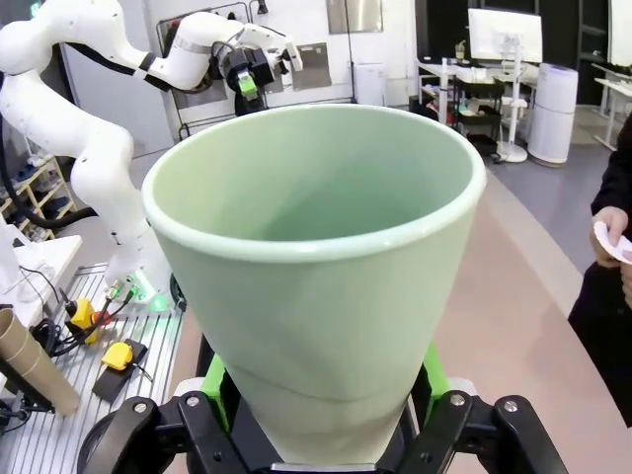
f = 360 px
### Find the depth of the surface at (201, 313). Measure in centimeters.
7.9 centimeters

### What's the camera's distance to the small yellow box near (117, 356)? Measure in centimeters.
62.7 centimeters

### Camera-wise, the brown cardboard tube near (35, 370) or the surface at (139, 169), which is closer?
The brown cardboard tube near (35, 370)

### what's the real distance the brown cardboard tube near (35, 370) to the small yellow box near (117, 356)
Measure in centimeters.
18.7 centimeters

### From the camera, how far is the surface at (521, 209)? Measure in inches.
84.9 inches

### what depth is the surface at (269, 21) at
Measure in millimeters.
3327 millimeters

